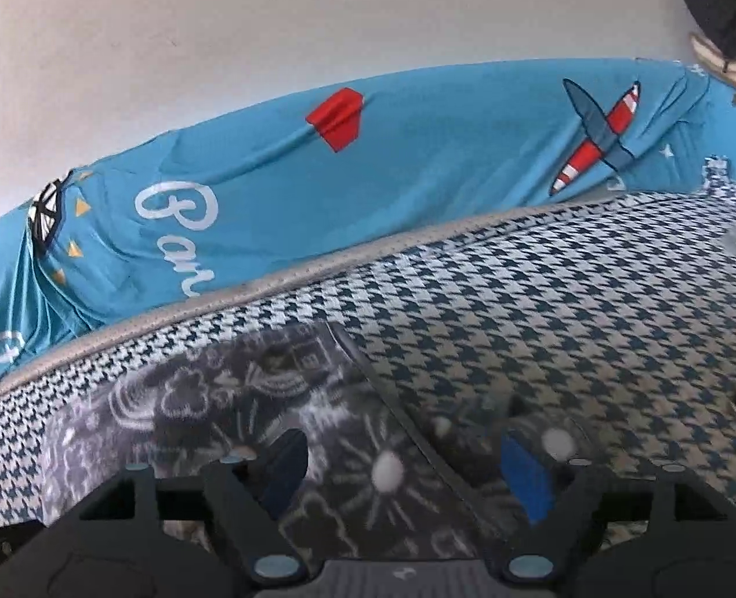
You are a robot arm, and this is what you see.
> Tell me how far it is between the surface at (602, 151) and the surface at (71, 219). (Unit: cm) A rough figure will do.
60 cm
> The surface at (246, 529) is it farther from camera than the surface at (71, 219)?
nope
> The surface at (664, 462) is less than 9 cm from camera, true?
nope
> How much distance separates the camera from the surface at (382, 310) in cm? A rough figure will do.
Roughly 35 cm.
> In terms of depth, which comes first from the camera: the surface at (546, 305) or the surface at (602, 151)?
That's the surface at (546, 305).
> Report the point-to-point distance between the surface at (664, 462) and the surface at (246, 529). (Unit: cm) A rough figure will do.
Around 24 cm.
